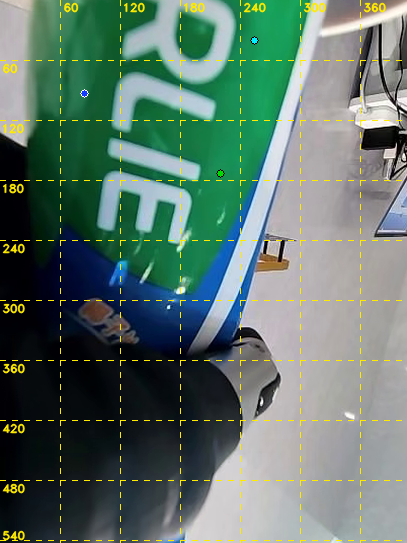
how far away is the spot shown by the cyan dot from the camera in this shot The spot shown by the cyan dot appears at a camera distance of 8.7 cm.
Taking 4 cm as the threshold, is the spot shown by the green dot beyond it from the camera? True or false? True.
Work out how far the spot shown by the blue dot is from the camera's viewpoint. The camera sees the spot shown by the blue dot at a depth of 8.9 cm.
